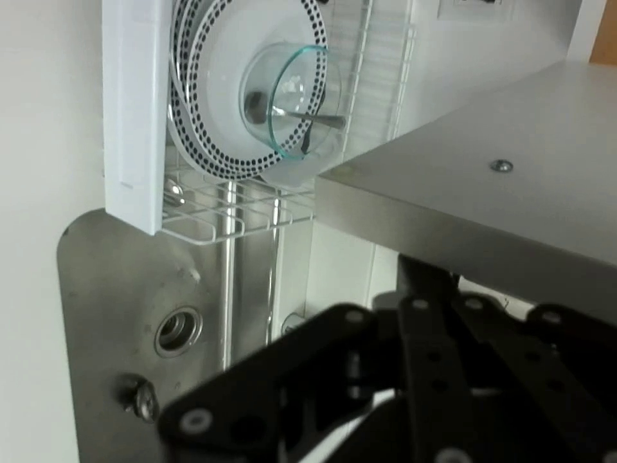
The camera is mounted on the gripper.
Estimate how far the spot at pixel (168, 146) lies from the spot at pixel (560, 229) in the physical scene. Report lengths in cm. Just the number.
55.1

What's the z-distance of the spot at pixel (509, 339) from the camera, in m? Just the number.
0.102

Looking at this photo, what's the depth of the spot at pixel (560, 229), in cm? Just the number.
12.7

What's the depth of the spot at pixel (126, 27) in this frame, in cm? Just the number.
48.5

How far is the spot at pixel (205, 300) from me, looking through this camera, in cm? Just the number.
105.4

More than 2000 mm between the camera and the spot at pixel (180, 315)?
no

